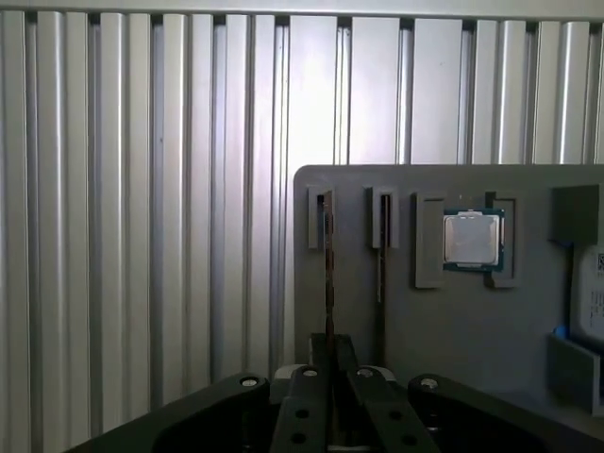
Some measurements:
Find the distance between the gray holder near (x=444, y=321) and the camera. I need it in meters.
0.233 m.
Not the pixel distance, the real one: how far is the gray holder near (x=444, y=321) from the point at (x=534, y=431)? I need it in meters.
0.160 m.
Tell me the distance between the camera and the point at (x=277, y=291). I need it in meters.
0.240 m.
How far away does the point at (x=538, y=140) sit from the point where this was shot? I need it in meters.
0.233 m.
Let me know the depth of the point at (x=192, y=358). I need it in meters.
0.242 m.
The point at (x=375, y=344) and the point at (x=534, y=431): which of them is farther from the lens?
The point at (x=375, y=344).
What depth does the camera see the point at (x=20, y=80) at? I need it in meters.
0.233 m.
